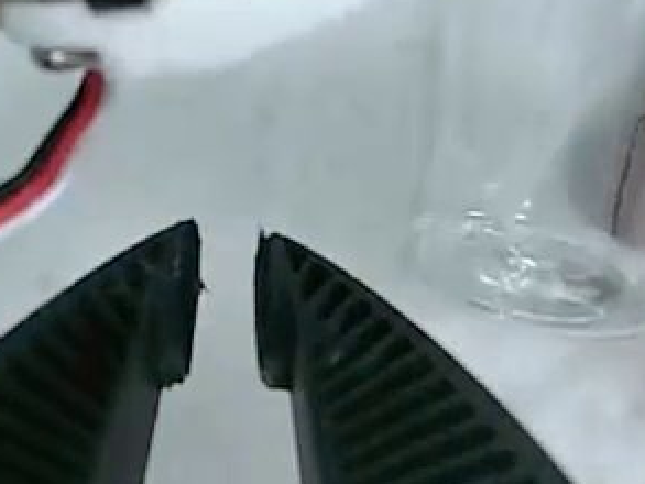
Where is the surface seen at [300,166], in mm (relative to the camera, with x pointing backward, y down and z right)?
(-316, -24, -7)

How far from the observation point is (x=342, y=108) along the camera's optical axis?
1.094 ft

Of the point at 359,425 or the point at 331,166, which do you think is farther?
the point at 331,166

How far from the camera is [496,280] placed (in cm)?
28.5

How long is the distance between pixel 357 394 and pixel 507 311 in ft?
0.594

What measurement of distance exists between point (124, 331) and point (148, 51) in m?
0.035

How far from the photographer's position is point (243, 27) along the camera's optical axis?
97 mm

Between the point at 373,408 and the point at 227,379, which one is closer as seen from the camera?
the point at 373,408

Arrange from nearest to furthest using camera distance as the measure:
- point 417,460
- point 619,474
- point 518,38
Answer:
point 417,460, point 619,474, point 518,38

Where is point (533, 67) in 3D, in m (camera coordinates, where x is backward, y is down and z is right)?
(-0.345, -0.061, 0.073)

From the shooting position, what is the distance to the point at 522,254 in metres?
0.291

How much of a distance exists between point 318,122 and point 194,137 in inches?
1.63

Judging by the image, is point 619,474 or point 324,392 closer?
point 324,392

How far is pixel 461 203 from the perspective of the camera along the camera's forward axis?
303 mm

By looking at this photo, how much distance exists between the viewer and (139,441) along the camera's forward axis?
0.116 metres

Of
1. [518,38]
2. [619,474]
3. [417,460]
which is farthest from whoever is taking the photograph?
[518,38]

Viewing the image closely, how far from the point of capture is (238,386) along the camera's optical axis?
0.264m

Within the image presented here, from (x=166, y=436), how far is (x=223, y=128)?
4.45 inches

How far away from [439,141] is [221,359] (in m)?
0.105

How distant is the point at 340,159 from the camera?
0.317m

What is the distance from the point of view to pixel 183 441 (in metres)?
0.256

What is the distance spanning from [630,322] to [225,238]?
0.380 ft

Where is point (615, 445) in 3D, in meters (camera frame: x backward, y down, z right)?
(-0.252, 0.049, 0.071)
